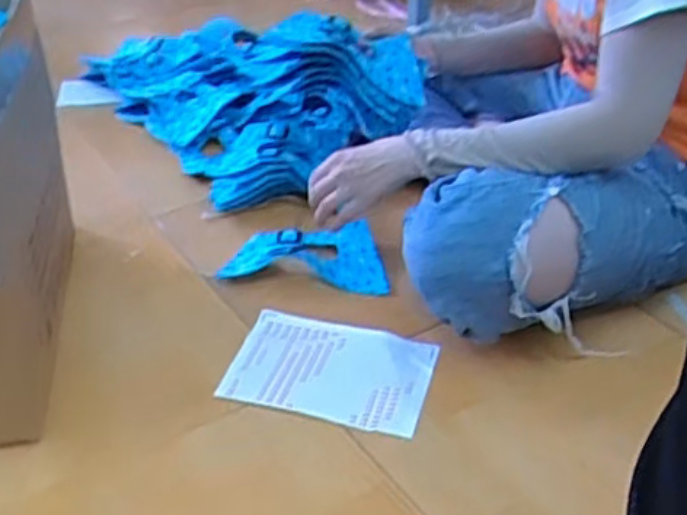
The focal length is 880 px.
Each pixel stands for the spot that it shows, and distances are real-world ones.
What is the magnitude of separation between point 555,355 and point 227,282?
1.279 ft

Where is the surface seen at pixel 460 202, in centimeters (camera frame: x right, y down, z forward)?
(11.5, -5.4, 87.0)

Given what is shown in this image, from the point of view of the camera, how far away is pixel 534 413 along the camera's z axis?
88.3 cm

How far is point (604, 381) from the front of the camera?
2.995 feet

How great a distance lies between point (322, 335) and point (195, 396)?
0.540 ft

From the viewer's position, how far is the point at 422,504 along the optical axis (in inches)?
31.25

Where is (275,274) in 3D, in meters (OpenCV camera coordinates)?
(-0.083, 0.021, 1.074)

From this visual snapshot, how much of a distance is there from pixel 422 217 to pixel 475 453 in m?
0.239

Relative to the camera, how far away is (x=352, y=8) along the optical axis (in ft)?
6.763

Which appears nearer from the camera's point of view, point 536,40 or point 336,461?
point 336,461

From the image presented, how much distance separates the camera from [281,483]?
80.3cm

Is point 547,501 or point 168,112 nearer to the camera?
point 547,501

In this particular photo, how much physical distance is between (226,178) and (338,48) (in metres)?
0.233

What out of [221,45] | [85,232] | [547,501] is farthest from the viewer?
[221,45]

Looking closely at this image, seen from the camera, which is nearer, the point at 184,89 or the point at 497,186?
the point at 497,186

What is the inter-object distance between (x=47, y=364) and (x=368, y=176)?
1.299 ft

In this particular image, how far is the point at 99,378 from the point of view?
2.940 feet

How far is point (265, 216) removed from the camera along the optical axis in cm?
118.1

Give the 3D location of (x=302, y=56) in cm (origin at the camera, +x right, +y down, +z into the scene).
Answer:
(-5.3, -25.6, 111.0)

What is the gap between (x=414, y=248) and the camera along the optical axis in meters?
0.885

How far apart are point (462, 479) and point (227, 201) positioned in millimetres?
531

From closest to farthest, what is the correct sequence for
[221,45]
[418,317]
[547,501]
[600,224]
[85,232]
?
1. [547,501]
2. [600,224]
3. [418,317]
4. [85,232]
5. [221,45]

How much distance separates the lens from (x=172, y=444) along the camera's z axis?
832mm
